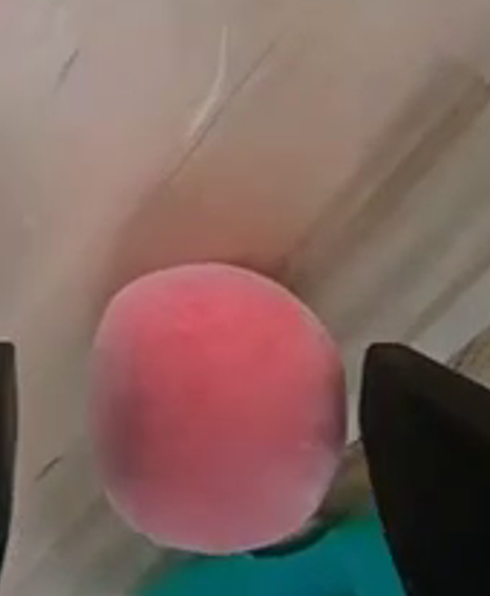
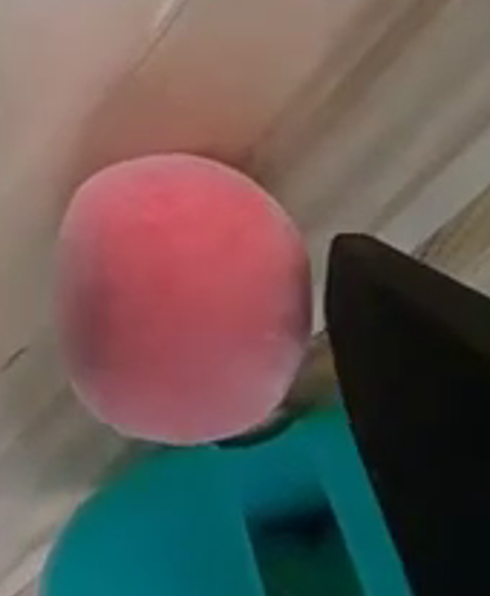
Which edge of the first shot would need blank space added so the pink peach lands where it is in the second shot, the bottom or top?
bottom

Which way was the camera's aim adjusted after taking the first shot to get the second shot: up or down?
down

